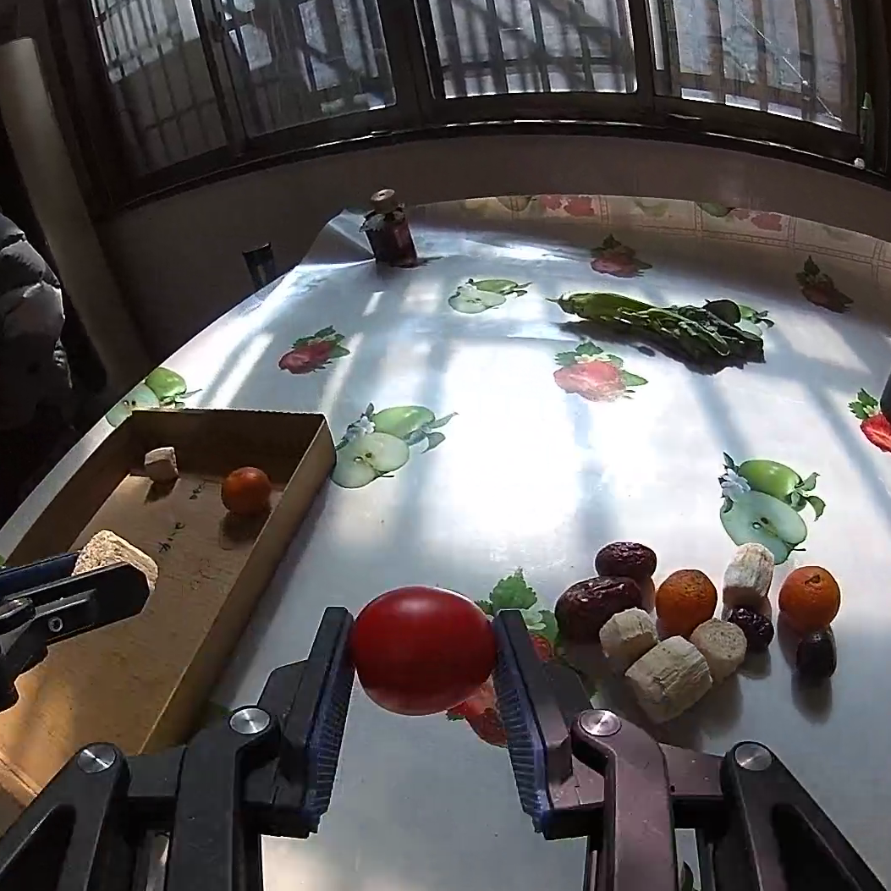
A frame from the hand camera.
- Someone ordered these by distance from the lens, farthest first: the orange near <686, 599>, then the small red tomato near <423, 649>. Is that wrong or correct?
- correct
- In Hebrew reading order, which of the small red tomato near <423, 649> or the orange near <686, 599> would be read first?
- the orange
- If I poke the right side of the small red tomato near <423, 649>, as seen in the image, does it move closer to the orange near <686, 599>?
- no
